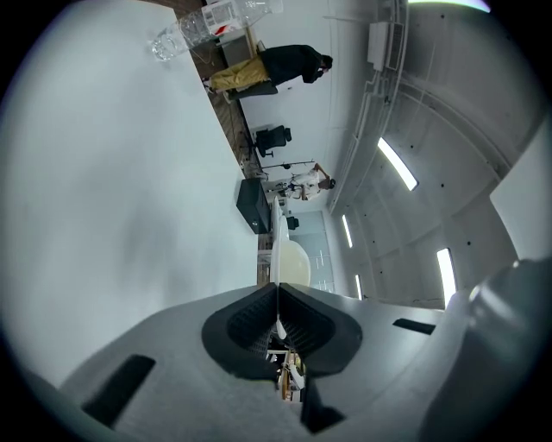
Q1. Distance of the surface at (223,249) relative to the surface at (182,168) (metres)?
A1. 0.22 meters.

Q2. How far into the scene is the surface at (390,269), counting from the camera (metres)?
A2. 2.66 meters.

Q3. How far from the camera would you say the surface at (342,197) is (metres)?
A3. 4.03 meters.

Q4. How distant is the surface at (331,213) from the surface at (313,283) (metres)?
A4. 2.65 meters.

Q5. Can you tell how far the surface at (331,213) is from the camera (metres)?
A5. 4.80 meters.

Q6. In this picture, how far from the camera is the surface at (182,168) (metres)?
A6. 0.21 meters.

